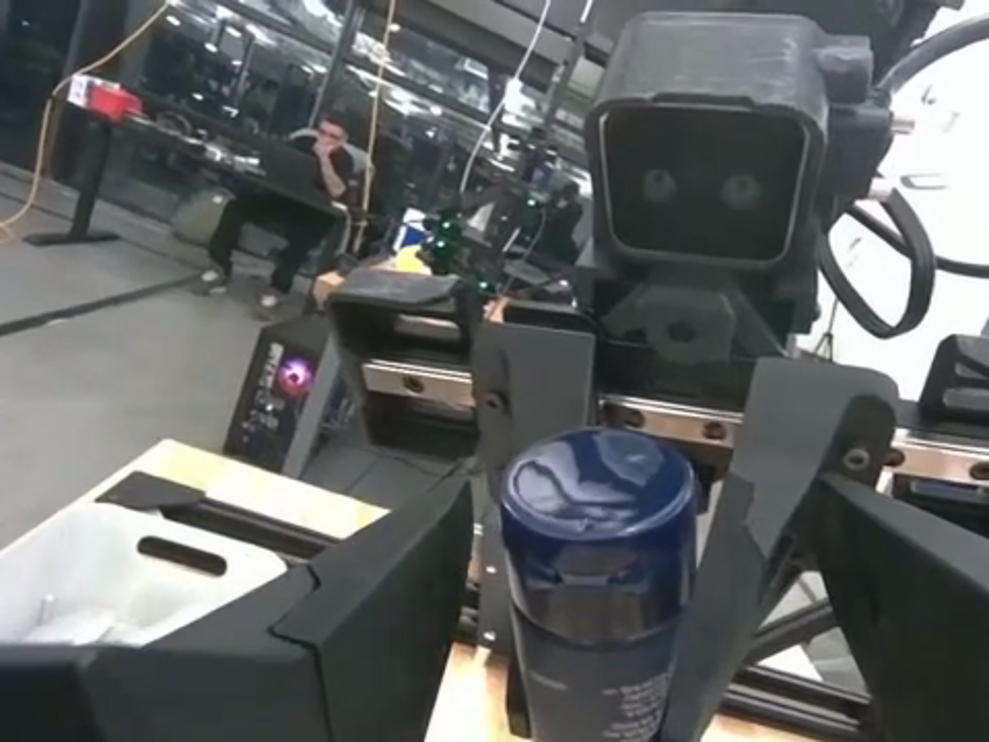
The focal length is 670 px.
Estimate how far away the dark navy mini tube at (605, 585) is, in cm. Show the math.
Physical size ~ 2.6 cm
Edge pixels: (512, 585), (691, 585)
Size in pixels = 691 - 512 = 179 px
Depth = focal length * physical size / size in pixels = 670 * 2.6 / 179 = 9.7 cm
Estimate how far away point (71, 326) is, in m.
2.83
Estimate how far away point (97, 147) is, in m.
3.87
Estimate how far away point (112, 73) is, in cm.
378.7
